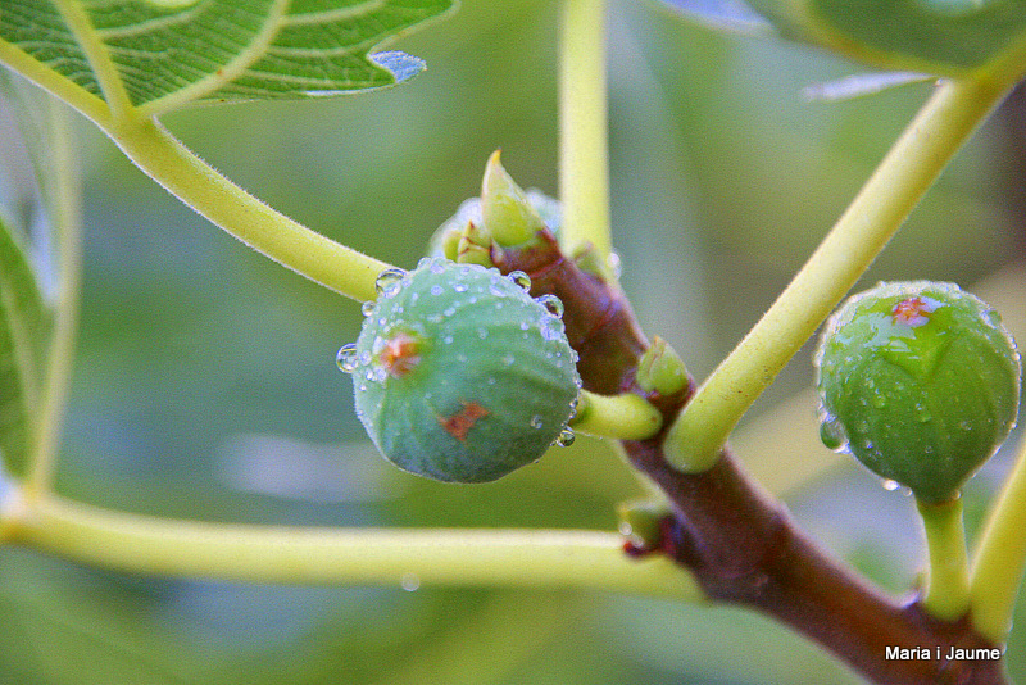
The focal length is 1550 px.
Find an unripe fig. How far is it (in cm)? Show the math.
Pixel: (461, 373)
Opposite edges: (366, 320), (568, 435)
Size in pixels = √((568 − 366)² + (435 − 320)²) = 232 px
Physical size ≈ 2.0 cm
Depth = focal length × physical size / size in pixels = 1550 × 2.0 / 232 = 13.4 cm
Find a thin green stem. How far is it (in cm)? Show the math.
Pixel: (64, 299)
Opposite edges: (49, 488), (64, 110)
Size in pixels = √((64 − 49)² + (488 − 110)²) = 378 px
Physical size ≈ 5.1 cm
Depth = focal length × physical size / size in pixels = 1550 × 5.1 / 378 = 20.9 cm
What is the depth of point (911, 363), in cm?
14.4
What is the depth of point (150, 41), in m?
0.141
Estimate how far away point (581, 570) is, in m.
0.173
